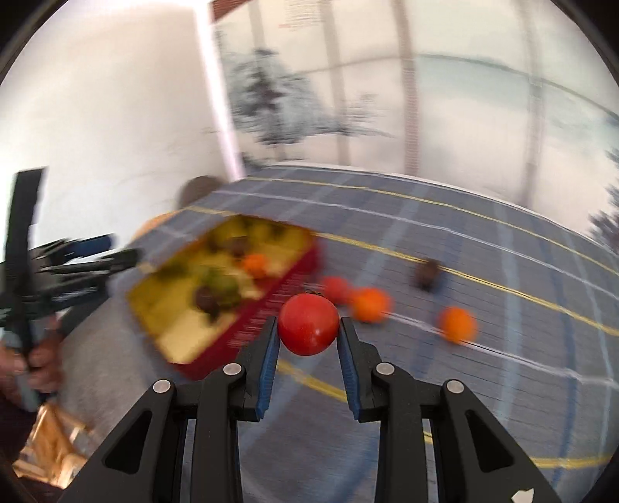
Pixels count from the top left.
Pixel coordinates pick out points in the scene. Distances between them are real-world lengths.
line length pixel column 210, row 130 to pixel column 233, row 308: 71 inches
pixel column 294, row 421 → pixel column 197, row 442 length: 6 inches
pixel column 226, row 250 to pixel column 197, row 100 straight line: 67 inches
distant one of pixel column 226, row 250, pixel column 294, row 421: pixel column 226, row 250
